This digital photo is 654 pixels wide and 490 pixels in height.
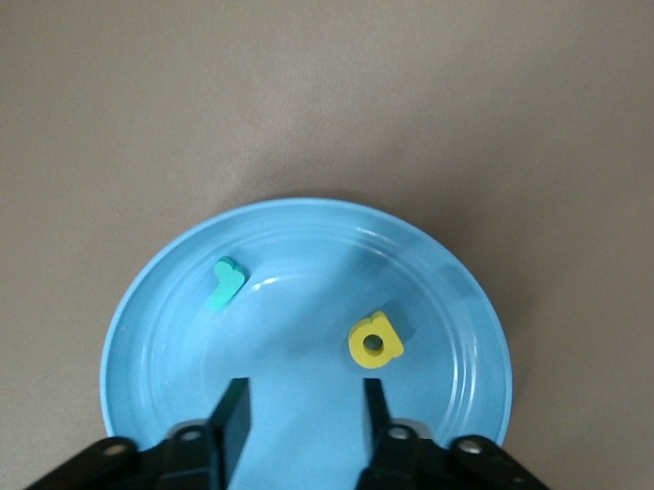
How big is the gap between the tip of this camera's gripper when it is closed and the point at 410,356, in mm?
66

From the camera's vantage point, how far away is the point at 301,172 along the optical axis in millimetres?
193

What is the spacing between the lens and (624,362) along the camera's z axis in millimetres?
211

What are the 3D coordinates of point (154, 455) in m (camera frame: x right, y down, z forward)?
(-0.050, 0.059, 0.113)

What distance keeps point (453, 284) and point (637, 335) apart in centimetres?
11.1

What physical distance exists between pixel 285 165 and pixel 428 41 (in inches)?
3.47

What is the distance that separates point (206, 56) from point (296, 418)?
18.8cm

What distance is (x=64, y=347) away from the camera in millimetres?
210

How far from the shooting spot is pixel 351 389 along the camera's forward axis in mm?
209

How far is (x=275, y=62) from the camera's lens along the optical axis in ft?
0.60

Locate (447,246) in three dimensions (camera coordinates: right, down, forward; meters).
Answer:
(0.059, -0.001, 0.200)

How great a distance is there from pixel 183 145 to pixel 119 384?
12.2 cm

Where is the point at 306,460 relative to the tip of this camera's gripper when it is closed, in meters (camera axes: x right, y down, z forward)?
(-0.003, 0.054, 0.052)

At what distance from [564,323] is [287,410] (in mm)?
154

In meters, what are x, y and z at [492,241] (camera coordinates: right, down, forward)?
(0.082, -0.004, 0.199)

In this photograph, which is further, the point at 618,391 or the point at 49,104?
the point at 618,391

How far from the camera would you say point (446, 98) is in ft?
0.61

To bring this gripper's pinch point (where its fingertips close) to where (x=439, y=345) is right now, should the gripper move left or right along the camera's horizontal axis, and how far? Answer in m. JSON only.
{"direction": "right", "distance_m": 0.066}

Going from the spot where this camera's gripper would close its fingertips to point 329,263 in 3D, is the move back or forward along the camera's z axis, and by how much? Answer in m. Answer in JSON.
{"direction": "forward", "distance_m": 0.033}

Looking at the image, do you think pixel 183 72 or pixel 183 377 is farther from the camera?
pixel 183 377

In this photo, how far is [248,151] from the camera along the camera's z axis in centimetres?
19.2

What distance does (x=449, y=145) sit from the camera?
19.1 cm

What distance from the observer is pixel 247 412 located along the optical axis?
0.16m

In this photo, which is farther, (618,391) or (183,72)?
(618,391)

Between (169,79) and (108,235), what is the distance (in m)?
0.08
